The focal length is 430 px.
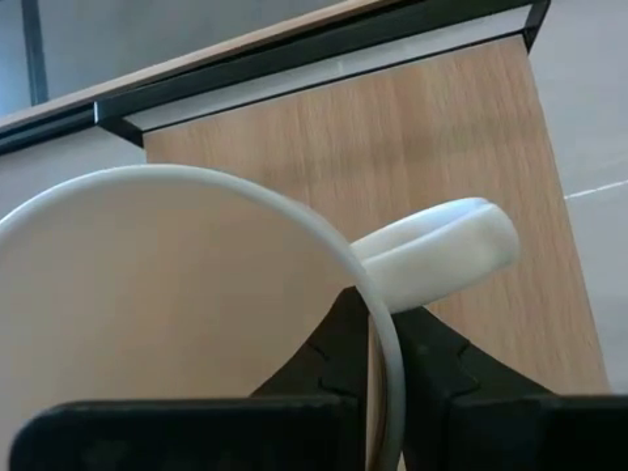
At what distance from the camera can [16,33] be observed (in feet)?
5.05

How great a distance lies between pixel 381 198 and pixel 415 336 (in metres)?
0.12

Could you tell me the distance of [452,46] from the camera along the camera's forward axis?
7.50 inches

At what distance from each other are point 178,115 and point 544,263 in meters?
0.19

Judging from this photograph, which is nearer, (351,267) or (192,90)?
(351,267)

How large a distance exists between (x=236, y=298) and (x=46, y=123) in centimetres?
40.5

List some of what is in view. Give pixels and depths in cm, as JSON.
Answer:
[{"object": "handle", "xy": [442, 246], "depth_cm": 9.6}, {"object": "small white mug", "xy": [151, 329], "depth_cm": 13.0}]

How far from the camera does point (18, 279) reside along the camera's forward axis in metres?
0.12

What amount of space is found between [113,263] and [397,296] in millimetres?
78

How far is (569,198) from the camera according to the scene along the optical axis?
0.31 metres

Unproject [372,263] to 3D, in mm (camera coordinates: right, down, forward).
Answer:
(14, 7, 99)

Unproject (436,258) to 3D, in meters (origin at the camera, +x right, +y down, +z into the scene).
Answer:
(0.028, 0.005, 0.096)

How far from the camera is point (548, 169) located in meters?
0.18

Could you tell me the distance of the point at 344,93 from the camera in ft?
0.67

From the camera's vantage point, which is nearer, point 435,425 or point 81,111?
point 435,425

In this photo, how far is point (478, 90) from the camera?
187 millimetres

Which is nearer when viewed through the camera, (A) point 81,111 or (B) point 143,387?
(B) point 143,387

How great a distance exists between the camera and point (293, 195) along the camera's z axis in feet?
0.67
